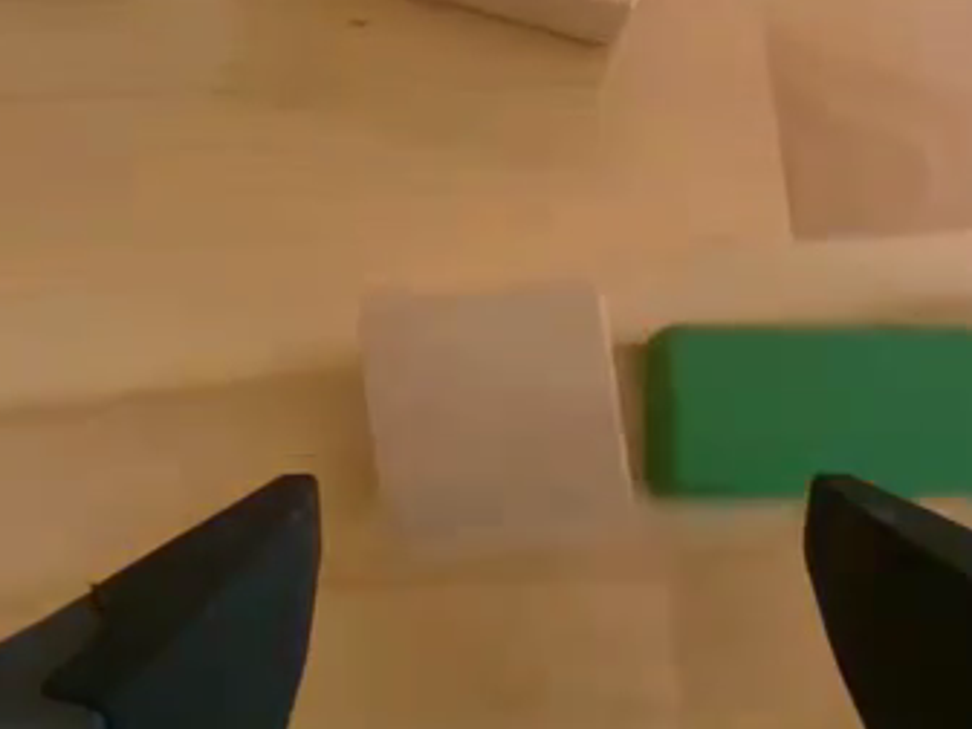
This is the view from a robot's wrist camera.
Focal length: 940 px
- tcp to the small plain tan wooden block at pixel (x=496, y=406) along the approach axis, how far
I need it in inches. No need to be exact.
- Roughly 1 inch.
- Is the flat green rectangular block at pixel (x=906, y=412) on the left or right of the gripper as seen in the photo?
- I'm going with right.
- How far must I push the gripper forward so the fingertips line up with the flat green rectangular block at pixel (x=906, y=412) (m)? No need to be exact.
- It's 0.04 metres.
